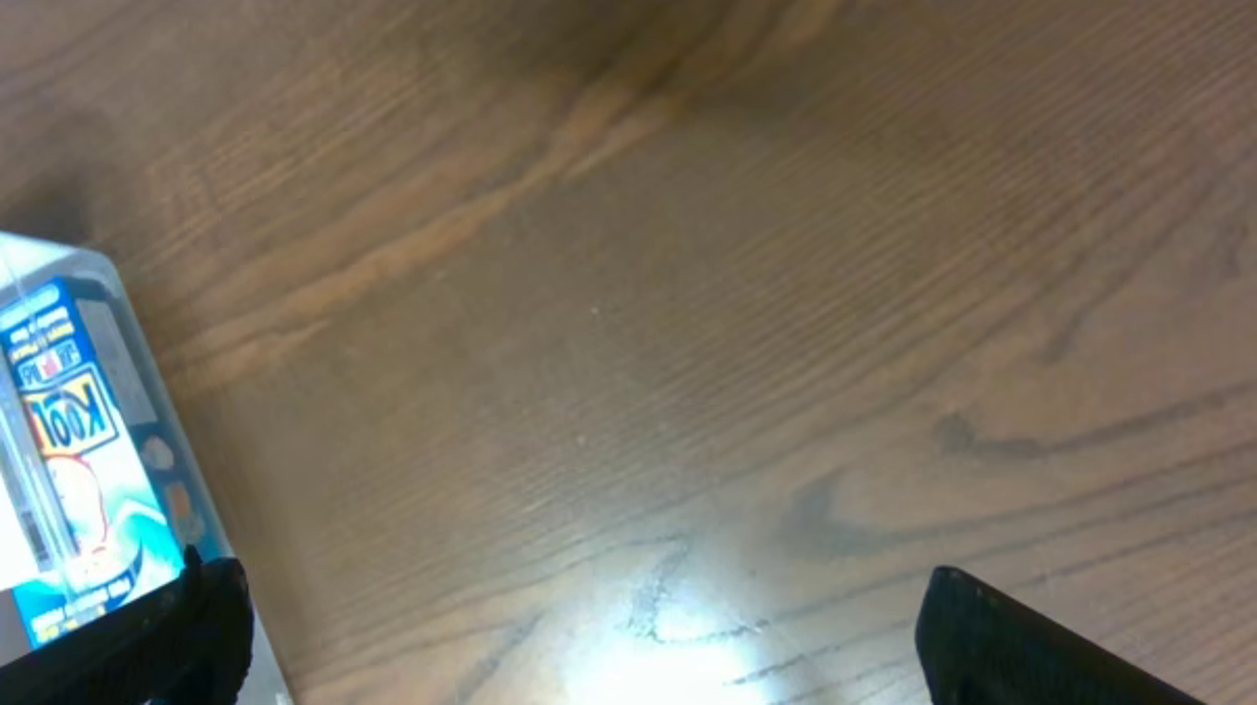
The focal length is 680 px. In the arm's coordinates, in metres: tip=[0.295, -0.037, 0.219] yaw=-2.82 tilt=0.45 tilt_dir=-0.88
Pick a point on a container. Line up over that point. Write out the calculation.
Container: at (67, 507)
Spot straight below the gripper: (668, 442)
Offset right in the image ~ -0.300 m
Offset up in the image ~ -0.037 m
Image right, in the arm's axes = (cos(yaw), sin(yaw)) = (cos(-2.82), sin(-2.82)) = (-0.949, -0.316)
Image up, in the arm's axes = (-sin(yaw), cos(yaw)) = (0.316, -0.949)
Move = offset right * image right + offset up * image up = -0.300 * (-0.949, -0.316) + (-0.037) * (0.316, -0.949) = (0.273, 0.130) m
Target = tip + move = (0.295, -0.037) + (0.273, 0.130) = (0.568, 0.093) m
Distance to move = sqrt(0.273**2 + 0.130**2) = 0.302 m
Lined up to begin with (within 0.02 m)? 0.302 >= 0.02, so no
